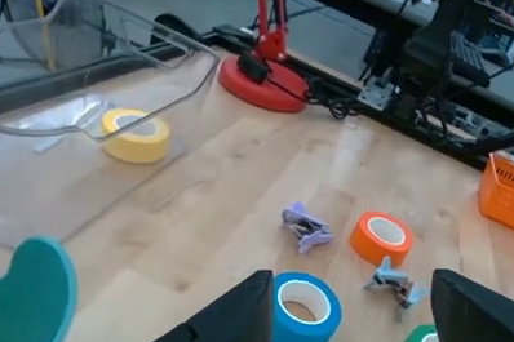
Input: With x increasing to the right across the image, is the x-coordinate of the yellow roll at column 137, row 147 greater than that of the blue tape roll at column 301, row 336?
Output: No
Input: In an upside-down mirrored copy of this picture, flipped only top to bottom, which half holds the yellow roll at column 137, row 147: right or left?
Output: Left
